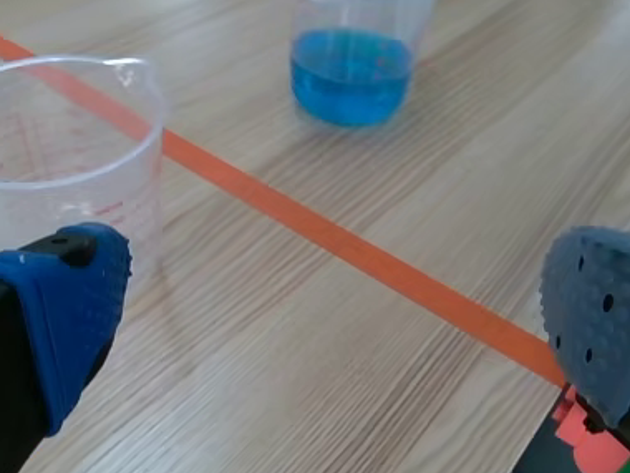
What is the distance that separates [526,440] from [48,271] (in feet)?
0.729

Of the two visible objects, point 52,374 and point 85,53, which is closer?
point 52,374

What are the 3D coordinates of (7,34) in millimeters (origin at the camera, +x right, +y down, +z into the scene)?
(-233, -153, 484)

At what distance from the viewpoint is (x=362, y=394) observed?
273mm

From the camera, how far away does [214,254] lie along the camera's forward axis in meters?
0.327

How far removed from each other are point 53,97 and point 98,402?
0.449ft

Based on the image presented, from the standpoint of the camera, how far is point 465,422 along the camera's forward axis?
0.268m

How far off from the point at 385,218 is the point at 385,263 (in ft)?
0.117

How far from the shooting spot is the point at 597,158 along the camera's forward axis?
423mm

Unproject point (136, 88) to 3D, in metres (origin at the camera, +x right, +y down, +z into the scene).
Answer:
(-0.077, -0.064, 0.280)

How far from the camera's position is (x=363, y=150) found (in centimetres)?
40.6

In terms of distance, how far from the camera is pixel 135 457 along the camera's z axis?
0.793 ft

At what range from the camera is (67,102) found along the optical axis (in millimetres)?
291

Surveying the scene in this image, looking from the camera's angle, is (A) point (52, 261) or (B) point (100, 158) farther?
(B) point (100, 158)

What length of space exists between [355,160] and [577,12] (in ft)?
1.067

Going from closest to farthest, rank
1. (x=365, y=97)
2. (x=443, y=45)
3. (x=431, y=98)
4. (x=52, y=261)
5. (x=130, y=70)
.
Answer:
(x=52, y=261), (x=130, y=70), (x=365, y=97), (x=431, y=98), (x=443, y=45)

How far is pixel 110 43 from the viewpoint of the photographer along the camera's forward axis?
48.4cm
